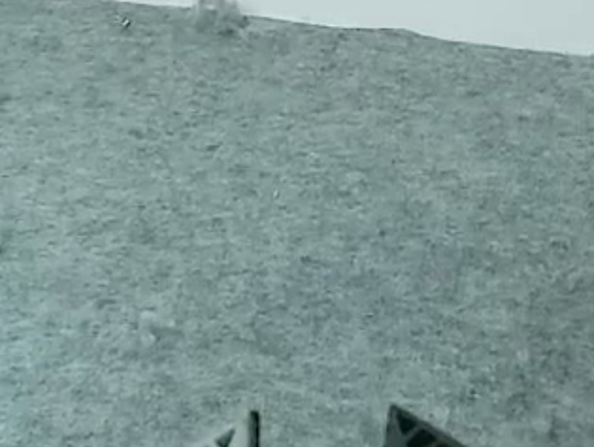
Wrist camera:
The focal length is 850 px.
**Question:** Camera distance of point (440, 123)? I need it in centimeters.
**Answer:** 41.4 centimeters

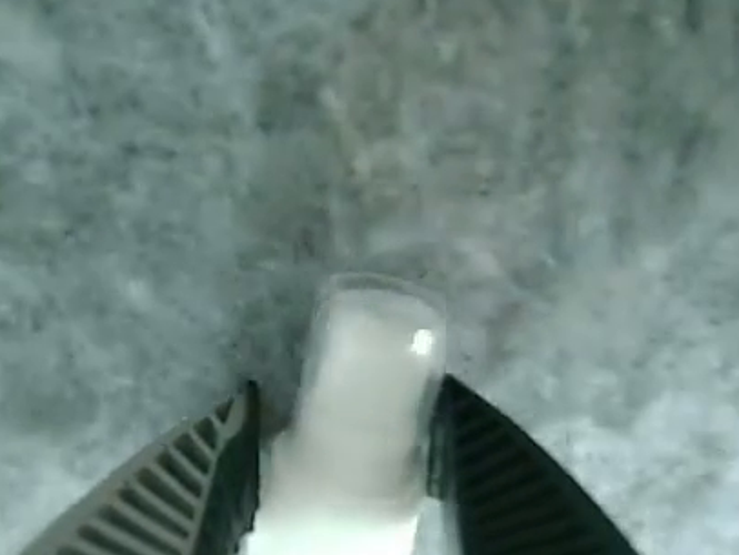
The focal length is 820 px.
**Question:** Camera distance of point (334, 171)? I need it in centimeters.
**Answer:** 12.2 centimeters

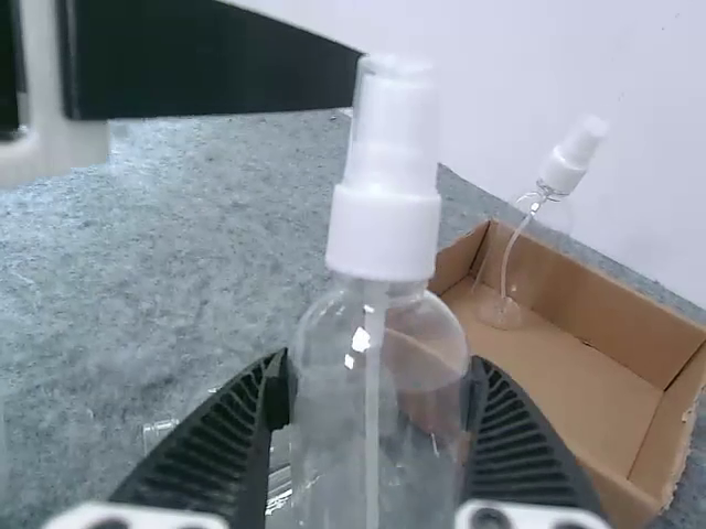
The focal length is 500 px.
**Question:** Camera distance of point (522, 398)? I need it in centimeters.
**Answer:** 10.5 centimeters

